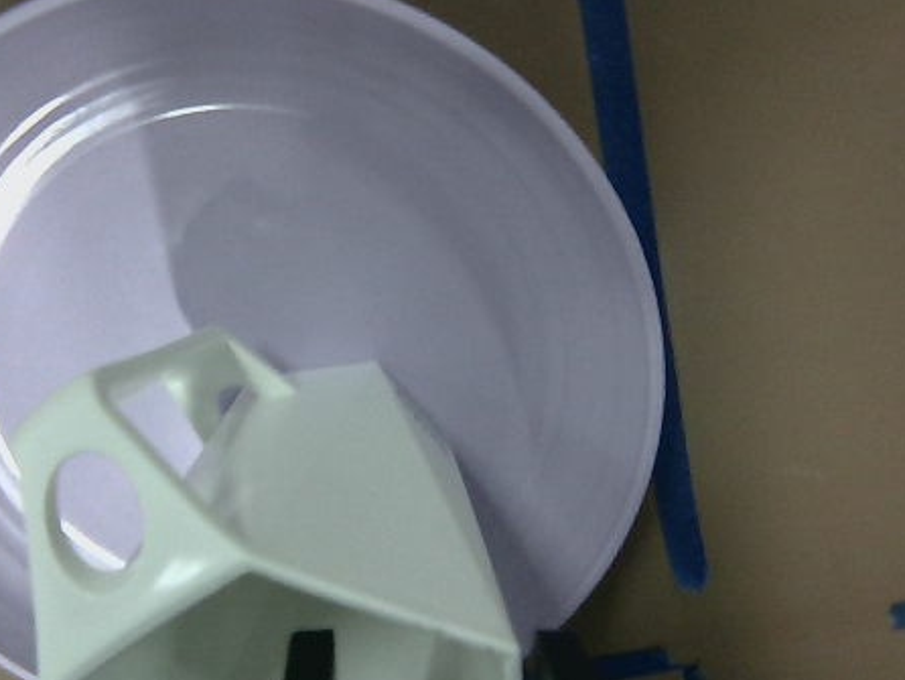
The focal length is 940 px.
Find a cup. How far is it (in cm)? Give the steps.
Location: (266, 538)
Edge pixels: (34, 614), (490, 564)
Span in pixels = sqrt((490 - 34)**2 + (614 - 564)**2) = 459 px
Real span ~ 7.7 cm
Distance from the camera = focal length * real span / span in pixels = 940 * 7.7 / 459 = 15.8 cm
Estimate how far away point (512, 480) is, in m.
0.24
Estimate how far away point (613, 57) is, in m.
0.21
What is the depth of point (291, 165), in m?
0.22
